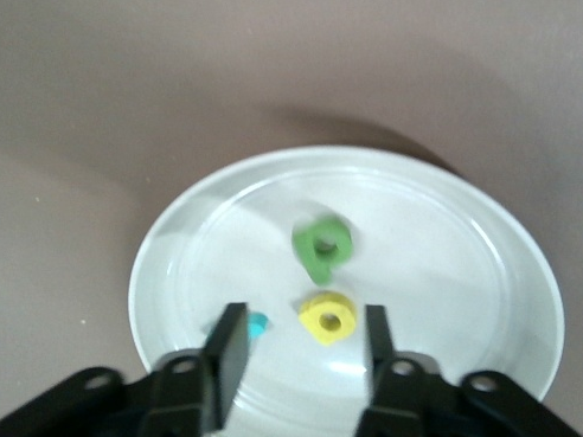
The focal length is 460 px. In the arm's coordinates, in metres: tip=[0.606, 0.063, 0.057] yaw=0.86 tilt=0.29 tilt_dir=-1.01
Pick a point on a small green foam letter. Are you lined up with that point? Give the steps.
Small green foam letter: at (321, 245)
Where the gripper would land: (323, 251)
Gap right in the image ≈ -0.001 m
Gap up in the image ≈ 0.002 m
Image right, in the arm's axes = (cos(yaw), sin(yaw)) = (cos(0.86), sin(0.86)) = (0.652, 0.758)
Image up, in the arm's axes = (-sin(yaw), cos(yaw)) = (-0.758, 0.652)
Move = gap right × image right + gap up × image up = -0.001 × (0.652, 0.758) + 0.002 × (-0.758, 0.652) = (-0.002, 0.001) m
Target = tip + move = (0.606, 0.063) + (-0.002, 0.001) = (0.604, 0.064) m
Distance to move = √((-0.002)² + 0.001²) = 0.002 m
Lined up (within 0.02 m)? 0.002 < 0.02, so yes
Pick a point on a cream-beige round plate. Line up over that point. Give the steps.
Cream-beige round plate: at (479, 236)
Where the gripper would land: (323, 251)
Gap right in the image ≈ 0.068 m
Gap up in the image ≈ 0.013 m
Image right, in the arm's axes = (cos(yaw), sin(yaw)) = (cos(0.86), sin(0.86)) = (0.652, 0.758)
Image up, in the arm's axes = (-sin(yaw), cos(yaw)) = (-0.758, 0.652)
Move = gap right × image right + gap up × image up = 0.068 × (0.652, 0.758) + 0.013 × (-0.758, 0.652) = (0.034, 0.060) m
Target = tip + move = (0.606, 0.063) + (0.034, 0.060) = (0.640, 0.123) m
Distance to move = √(0.034² + 0.060²) = 0.069 m
Lined up to begin with (within 0.02 m)? 0.069 ≥ 0.02, so no
